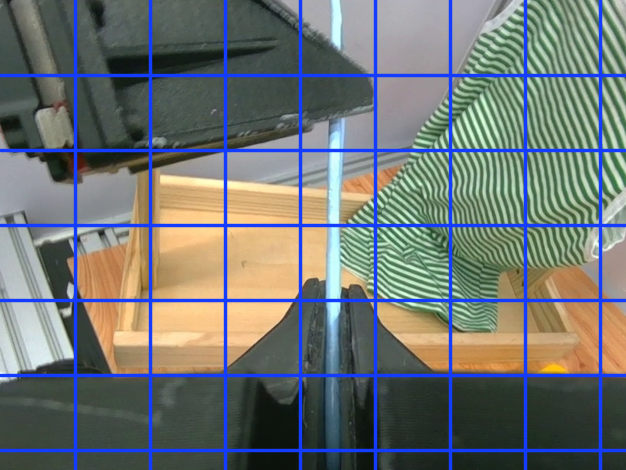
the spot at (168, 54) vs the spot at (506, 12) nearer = the spot at (168, 54)
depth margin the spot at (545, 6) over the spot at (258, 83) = 39.5 centimeters
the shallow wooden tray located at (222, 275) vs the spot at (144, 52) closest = the spot at (144, 52)
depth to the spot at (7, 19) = 11.6 centimeters
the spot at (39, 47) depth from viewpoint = 11.8 centimeters
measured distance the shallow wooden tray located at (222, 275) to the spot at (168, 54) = 51.3 centimeters
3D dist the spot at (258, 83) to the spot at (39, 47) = 5.2 centimeters
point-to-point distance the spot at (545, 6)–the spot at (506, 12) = 4.8 centimeters
